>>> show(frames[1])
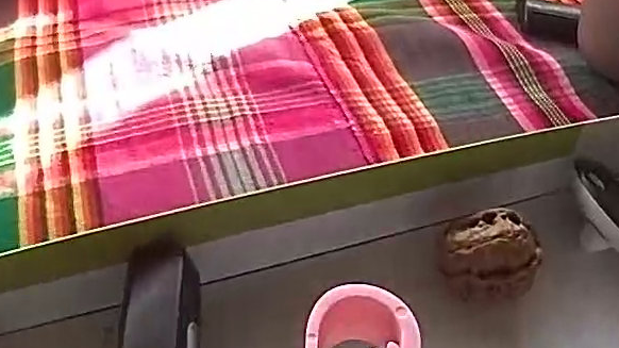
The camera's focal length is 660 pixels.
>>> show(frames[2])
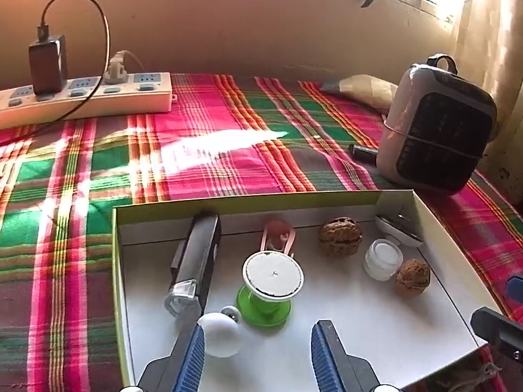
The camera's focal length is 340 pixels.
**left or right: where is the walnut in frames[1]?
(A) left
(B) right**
(B)

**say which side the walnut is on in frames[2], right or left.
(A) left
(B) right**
(B)

